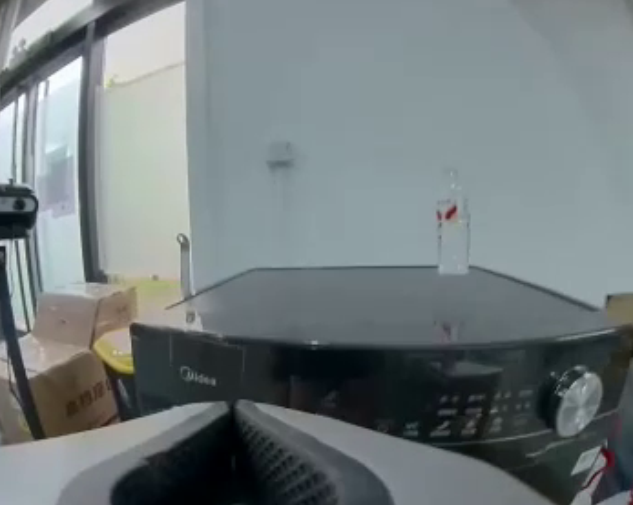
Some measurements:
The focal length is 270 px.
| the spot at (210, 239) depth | 41.3 in |
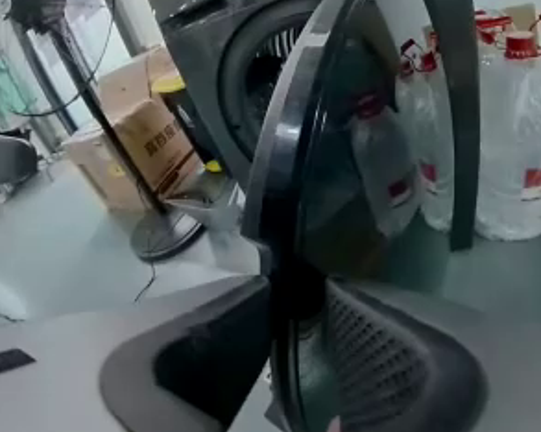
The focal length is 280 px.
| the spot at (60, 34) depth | 28.9 in |
